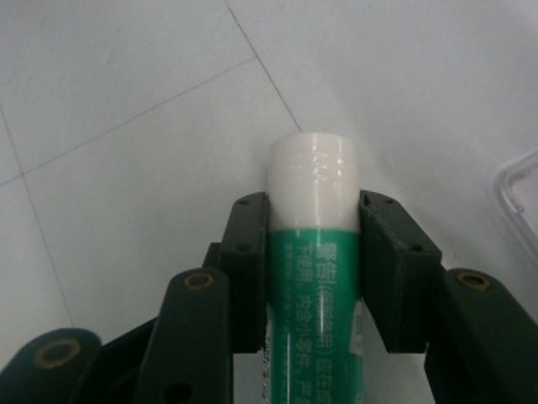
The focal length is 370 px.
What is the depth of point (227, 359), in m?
0.051
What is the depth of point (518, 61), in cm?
12.0
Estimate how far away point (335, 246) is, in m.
0.075
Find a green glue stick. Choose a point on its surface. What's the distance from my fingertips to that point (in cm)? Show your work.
Where the fingertips would meet: at (309, 222), depth ≈ 11.2 cm
Green glue stick: at (313, 344), depth ≈ 7.0 cm
Ahead = object depth - fingertip depth = 7.0 - 11.2 = -4.2 cm
Right of the fingertips ≈ -0.2 cm
Down from the fingertips ≈ 2.1 cm
Distance = √(ahead² + right² + down²) = √((-4.2)² + (-0.2)² + 2.1²) = 4.7 cm
